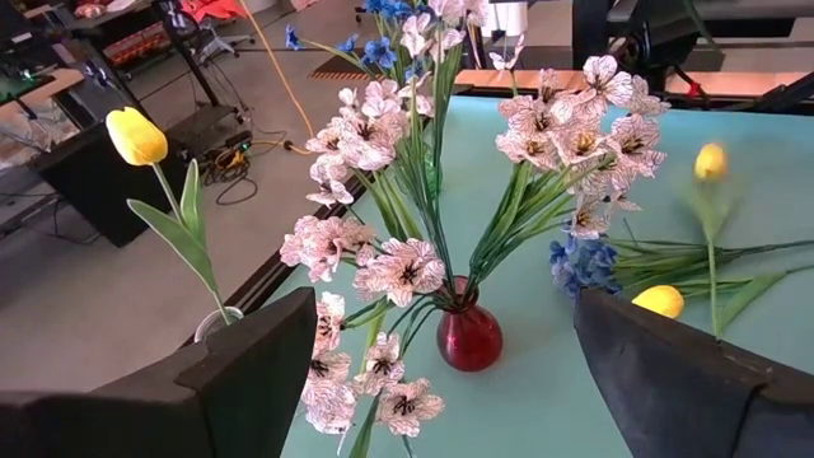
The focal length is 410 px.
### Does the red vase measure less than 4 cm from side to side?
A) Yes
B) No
B

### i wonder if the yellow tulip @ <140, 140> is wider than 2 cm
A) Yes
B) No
A

